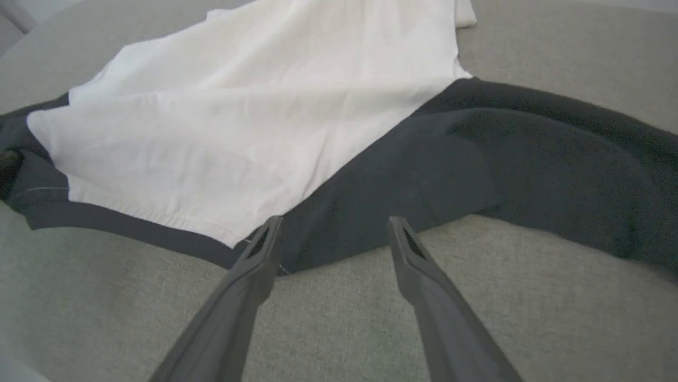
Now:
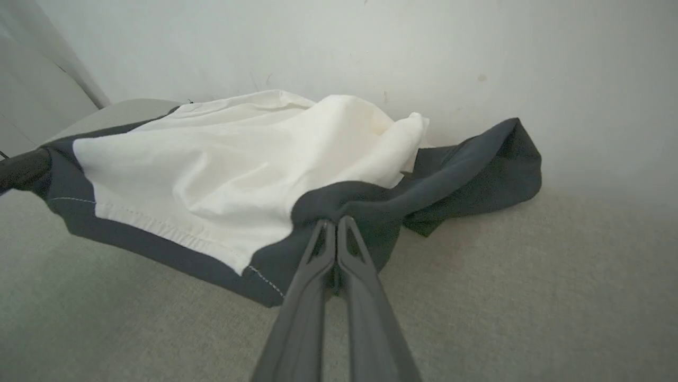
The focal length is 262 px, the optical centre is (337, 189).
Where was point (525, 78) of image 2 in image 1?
out of view
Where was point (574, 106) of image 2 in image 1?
out of view
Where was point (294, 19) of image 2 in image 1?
out of view
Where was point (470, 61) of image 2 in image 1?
out of view
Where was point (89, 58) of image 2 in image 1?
out of view
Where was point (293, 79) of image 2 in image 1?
out of view
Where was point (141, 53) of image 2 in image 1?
out of view
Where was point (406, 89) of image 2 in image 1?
out of view
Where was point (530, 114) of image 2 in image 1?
out of view
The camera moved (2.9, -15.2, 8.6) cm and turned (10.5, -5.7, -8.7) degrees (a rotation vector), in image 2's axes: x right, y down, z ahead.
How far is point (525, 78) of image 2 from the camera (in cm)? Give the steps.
Same point in image 1: out of view, so can't triangulate
Estimated depth ~ 29.9 cm
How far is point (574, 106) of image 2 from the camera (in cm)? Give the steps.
Same point in image 1: out of view, so can't triangulate
Estimated depth ~ 29.4 cm
